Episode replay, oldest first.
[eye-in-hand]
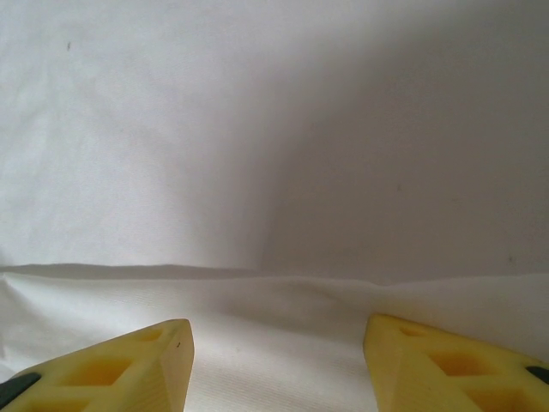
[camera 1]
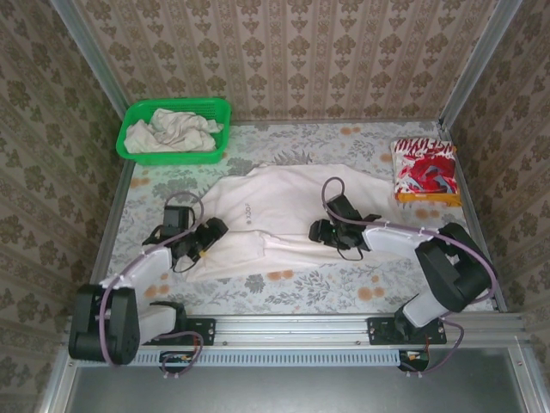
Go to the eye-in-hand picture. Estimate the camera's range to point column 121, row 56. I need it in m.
0.119 meters

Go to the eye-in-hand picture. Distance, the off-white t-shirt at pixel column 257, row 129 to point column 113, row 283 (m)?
0.088 meters

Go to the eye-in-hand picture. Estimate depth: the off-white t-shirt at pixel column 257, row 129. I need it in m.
0.101 meters

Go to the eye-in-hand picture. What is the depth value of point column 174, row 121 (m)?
0.113 meters

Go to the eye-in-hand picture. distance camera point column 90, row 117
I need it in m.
0.129 meters

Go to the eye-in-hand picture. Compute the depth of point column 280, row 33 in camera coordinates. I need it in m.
0.095 meters

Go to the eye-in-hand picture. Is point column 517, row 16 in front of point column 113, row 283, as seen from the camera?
yes

